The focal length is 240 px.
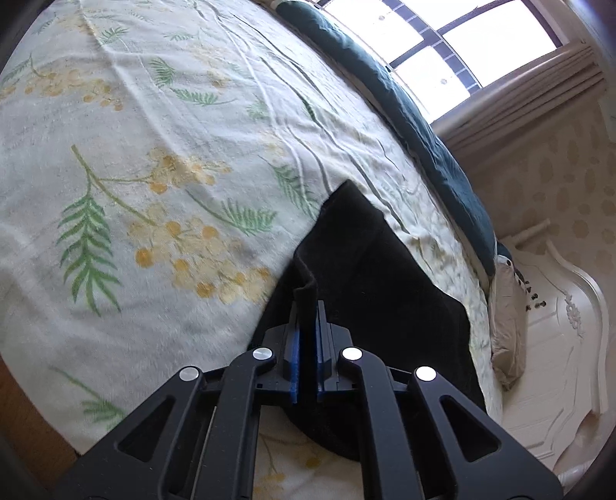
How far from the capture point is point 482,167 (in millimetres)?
1261

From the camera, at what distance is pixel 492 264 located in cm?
77.1

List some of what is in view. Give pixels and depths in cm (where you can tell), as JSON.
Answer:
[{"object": "dark teal blanket", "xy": [404, 107], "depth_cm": 61.8}, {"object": "floral bedsheet", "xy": [146, 162], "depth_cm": 9.9}, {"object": "window", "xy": [462, 39]}, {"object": "wooden floor", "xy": [26, 419]}]

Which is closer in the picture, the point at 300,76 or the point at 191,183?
the point at 191,183

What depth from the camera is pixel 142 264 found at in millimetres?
86

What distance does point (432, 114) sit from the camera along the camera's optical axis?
4.051 ft

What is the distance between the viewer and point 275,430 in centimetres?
9.8

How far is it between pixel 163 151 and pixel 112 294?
0.08 metres

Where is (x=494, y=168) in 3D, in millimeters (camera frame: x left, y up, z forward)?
(-1323, 572, 1225)

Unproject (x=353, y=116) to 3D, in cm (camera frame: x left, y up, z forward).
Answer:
(-8.8, 25.7, 40.3)

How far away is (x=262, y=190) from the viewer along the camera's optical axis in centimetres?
15.1

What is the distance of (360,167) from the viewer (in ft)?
0.95

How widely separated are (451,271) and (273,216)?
0.49 meters

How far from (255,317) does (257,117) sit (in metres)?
0.16

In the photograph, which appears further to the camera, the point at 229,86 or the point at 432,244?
the point at 432,244

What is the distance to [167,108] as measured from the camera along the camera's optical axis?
4.60 inches

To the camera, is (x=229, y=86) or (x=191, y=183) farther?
(x=229, y=86)

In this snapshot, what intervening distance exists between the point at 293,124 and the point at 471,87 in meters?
1.67
